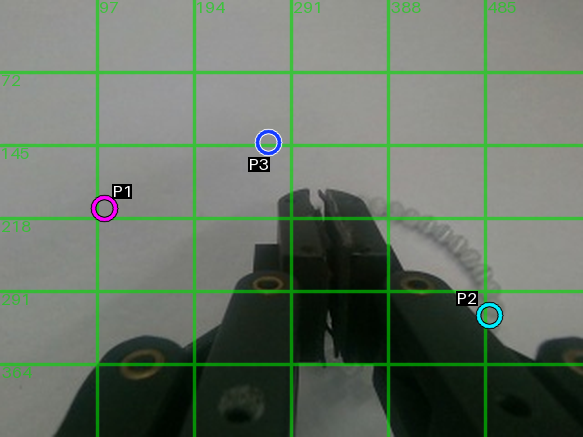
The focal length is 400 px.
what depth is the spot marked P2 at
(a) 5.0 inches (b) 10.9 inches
(a) 5.0 inches
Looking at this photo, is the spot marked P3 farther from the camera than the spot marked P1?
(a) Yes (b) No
(a) Yes
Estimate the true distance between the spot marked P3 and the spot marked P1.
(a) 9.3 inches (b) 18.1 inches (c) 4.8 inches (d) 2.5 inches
(d) 2.5 inches
